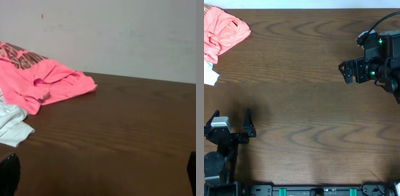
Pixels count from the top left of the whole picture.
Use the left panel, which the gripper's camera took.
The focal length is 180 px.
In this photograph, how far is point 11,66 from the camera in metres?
0.48

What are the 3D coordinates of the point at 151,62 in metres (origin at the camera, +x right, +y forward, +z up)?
(0.178, 0.592, 0.120)

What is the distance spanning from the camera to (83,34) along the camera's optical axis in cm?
55.5

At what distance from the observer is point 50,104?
430 millimetres

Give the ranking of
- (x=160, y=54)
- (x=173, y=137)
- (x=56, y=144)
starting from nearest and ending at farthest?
(x=56, y=144) → (x=173, y=137) → (x=160, y=54)

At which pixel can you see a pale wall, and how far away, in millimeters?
[142,32], 546 millimeters

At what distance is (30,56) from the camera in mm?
553

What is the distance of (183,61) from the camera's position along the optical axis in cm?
58.7

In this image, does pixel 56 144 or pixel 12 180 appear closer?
pixel 12 180

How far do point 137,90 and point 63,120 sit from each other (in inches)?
10.27

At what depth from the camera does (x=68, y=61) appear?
60.3 centimetres

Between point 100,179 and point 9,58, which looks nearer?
point 100,179

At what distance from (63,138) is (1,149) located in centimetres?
10.7

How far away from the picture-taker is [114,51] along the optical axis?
57.9 centimetres

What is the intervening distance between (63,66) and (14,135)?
0.931 ft

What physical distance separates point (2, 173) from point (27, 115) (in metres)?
0.33

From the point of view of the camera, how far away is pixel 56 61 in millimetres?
563

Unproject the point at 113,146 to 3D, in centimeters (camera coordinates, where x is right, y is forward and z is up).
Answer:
(2.9, 33.3, -9.2)
